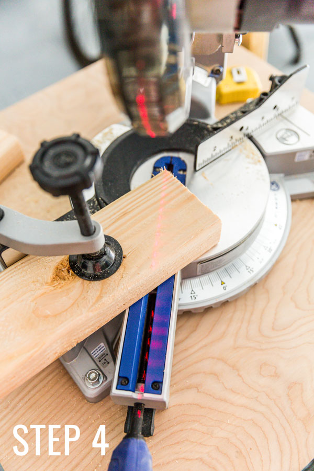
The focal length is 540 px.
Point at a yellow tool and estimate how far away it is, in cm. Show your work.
Location: (238, 85)
Opposite edges: (216, 95), (258, 77)
Size in pixels = √((258 − 216)² + (95 − 77)²) = 46 px
Physical size ≈ 6.8 cm
Distance from the camera = focal length × physical size / size in pixels = 540 × 6.8 / 46 = 79.8 cm
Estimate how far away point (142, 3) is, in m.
0.377
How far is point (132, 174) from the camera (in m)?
0.649
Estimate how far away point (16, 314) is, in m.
0.495
